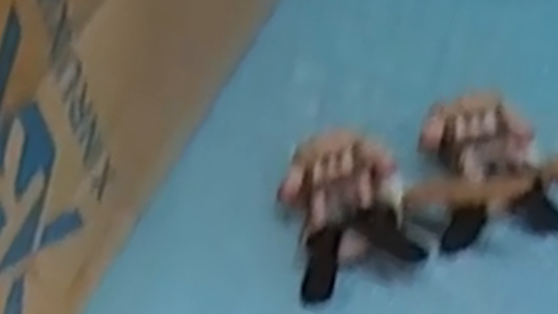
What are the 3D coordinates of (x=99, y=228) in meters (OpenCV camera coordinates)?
(-0.054, 0.022, 0.361)

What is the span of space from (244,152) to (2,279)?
0.111 m

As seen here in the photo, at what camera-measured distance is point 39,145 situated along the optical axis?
1.032ft

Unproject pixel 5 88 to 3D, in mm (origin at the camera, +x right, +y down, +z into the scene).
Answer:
(-66, -17, 292)

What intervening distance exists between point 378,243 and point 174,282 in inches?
2.53

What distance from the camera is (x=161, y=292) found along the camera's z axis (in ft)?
1.188

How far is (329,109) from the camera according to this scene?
408mm

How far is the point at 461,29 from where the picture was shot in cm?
42.7

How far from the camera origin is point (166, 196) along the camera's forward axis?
390 millimetres

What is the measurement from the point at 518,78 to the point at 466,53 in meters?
0.022

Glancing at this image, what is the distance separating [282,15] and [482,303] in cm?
14.7

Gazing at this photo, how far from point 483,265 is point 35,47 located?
0.484ft

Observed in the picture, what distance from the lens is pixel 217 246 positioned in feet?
1.220

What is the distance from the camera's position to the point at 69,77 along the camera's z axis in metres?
0.322

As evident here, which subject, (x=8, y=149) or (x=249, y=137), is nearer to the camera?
(x=8, y=149)

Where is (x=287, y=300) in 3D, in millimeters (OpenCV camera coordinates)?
(3, 43, 356)

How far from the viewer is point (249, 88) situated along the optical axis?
417mm

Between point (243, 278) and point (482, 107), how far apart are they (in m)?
0.094

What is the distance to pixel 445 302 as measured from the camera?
349 mm
